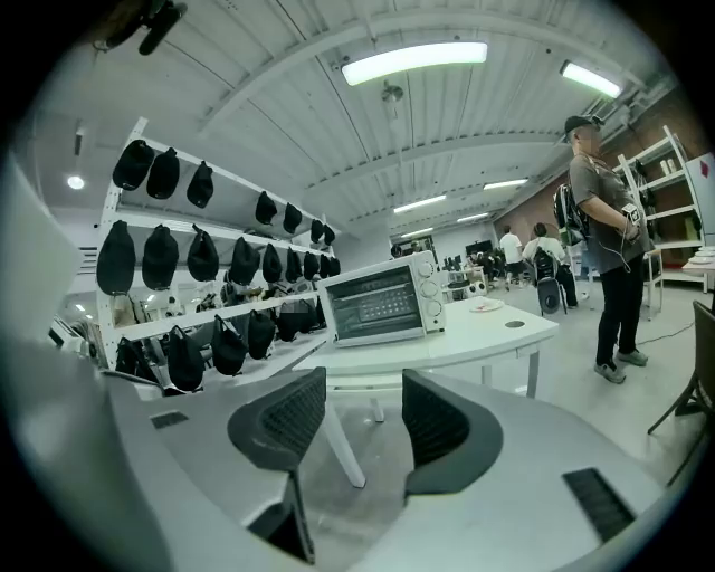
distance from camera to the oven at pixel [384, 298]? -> About 0.57 m
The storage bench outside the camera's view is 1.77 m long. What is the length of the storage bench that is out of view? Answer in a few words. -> 1.77 m
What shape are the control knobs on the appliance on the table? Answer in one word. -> Round
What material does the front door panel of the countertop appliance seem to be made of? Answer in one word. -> Glass
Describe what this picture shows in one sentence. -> A wide-angle view from a gripper shows a toaster oven on a white table in a large workshop-like room, with black bags hanging on white racks to the left and people standing and sitting to the right.
